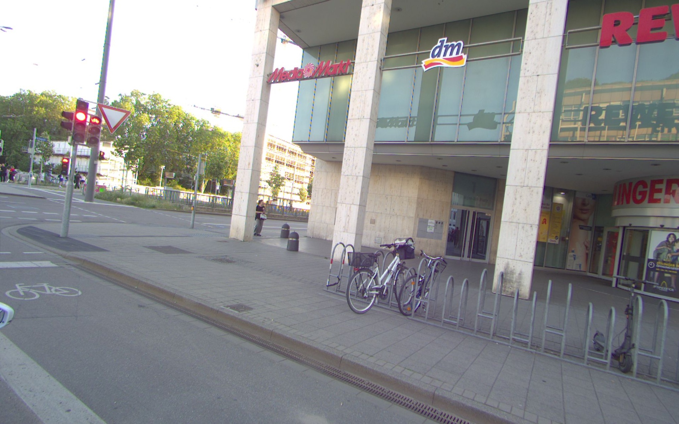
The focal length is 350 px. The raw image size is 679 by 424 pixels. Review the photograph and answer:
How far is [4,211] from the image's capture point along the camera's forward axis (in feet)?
43.2

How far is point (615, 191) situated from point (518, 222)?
8.85 meters

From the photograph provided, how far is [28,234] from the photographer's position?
930cm

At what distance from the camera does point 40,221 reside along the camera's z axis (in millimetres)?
12501

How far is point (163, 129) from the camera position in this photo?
76.5m

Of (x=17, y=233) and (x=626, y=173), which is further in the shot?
(x=626, y=173)

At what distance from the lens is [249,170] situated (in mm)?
14030

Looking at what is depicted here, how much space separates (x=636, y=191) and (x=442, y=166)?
280 inches

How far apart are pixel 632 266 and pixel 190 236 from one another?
63.9 feet

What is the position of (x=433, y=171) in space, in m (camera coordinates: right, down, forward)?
(4.46, -2.31, 16.82)

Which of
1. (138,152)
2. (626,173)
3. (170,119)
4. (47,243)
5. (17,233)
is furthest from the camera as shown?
(170,119)

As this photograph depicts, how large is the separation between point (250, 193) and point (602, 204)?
17.6m

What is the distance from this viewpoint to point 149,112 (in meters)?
76.8

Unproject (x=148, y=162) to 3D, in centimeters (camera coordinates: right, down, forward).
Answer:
(-4242, -1262, 7701)

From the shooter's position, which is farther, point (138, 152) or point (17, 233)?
point (138, 152)

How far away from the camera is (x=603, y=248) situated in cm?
1770

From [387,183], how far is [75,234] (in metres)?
12.7

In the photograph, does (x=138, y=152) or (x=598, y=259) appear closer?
(x=598, y=259)

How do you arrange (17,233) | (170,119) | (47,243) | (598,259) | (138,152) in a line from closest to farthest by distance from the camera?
(47,243) < (17,233) < (598,259) < (138,152) < (170,119)

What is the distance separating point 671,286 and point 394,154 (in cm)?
1067

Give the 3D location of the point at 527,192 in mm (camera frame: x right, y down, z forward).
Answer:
(4730, -699, 8839)

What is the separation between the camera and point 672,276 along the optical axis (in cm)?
1191

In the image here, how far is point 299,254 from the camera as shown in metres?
12.3
